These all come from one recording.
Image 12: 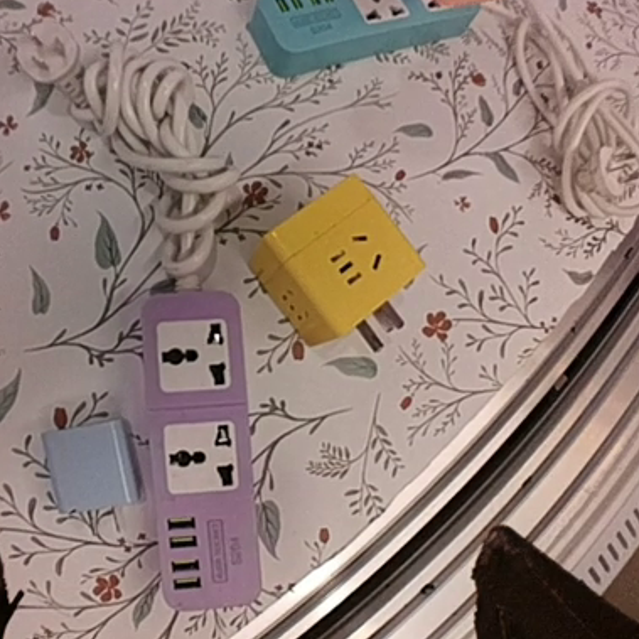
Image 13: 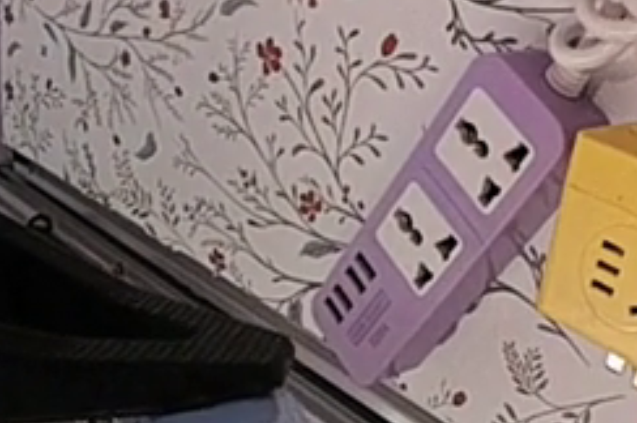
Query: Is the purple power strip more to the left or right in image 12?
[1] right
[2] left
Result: 2
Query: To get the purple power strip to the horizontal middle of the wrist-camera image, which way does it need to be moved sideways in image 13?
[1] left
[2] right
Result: 1
